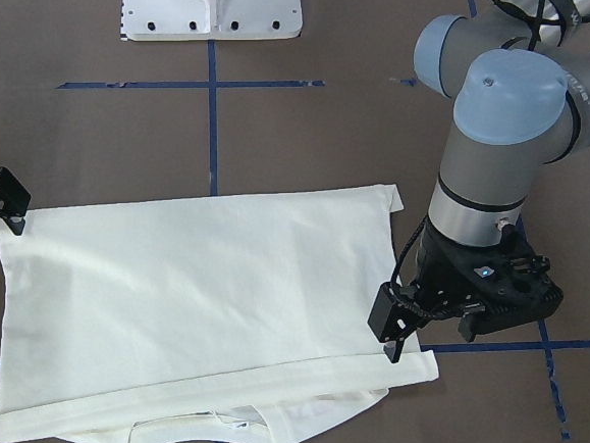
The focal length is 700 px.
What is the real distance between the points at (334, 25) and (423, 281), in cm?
55.0
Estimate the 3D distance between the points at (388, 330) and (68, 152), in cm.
50.7
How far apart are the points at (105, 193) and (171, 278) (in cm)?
15.6
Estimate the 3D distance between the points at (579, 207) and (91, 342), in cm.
65.7
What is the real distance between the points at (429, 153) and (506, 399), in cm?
34.8
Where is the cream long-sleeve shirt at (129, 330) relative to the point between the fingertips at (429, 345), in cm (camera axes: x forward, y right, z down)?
7.8, -33.5, -0.9
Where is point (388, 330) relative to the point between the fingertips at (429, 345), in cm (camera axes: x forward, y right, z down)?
-6.7, -5.5, -2.3
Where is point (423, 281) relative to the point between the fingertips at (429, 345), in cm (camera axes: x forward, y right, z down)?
-9.2, -2.7, -7.1
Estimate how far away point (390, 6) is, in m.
1.072
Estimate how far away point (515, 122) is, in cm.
52.1
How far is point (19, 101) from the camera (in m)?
0.972
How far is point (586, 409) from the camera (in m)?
0.825
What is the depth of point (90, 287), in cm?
84.9
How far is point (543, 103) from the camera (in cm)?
51.2
